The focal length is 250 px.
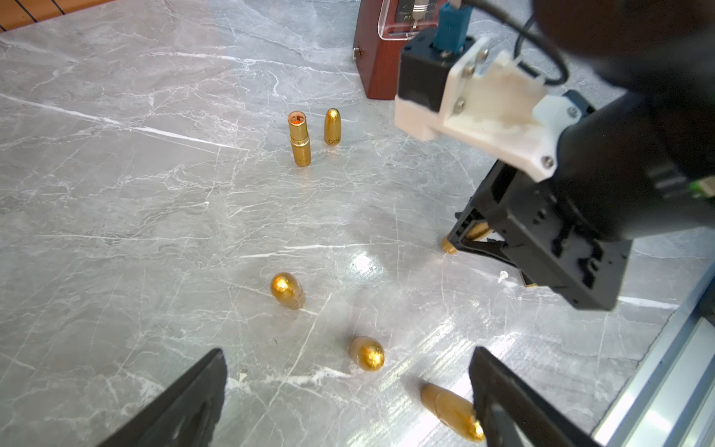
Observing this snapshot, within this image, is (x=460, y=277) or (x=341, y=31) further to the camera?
(x=341, y=31)

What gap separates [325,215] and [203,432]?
0.19 metres

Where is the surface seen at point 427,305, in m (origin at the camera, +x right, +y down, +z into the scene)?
(0.071, 0.075, 0.230)

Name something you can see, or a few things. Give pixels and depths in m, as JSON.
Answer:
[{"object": "uncapped lipstick", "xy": [299, 143], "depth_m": 0.243}, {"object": "loose cap", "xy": [332, 127], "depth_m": 0.268}]

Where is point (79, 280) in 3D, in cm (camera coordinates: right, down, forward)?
(-23.4, 5.0, 21.7)

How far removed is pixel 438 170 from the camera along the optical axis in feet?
0.94

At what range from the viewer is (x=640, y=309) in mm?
243

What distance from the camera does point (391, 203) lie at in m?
0.27

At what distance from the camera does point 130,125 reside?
280 millimetres

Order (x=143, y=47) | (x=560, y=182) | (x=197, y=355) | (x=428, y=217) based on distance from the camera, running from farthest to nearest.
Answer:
(x=143, y=47) → (x=428, y=217) → (x=197, y=355) → (x=560, y=182)

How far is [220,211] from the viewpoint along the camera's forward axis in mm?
250

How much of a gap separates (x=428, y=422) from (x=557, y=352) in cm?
13.2

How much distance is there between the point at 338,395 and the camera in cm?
19.9

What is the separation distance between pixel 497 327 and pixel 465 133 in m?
0.18

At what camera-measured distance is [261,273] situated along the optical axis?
9.06 inches

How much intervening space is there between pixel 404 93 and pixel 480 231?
10.8cm

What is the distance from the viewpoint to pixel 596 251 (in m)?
0.12

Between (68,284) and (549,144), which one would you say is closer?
(549,144)
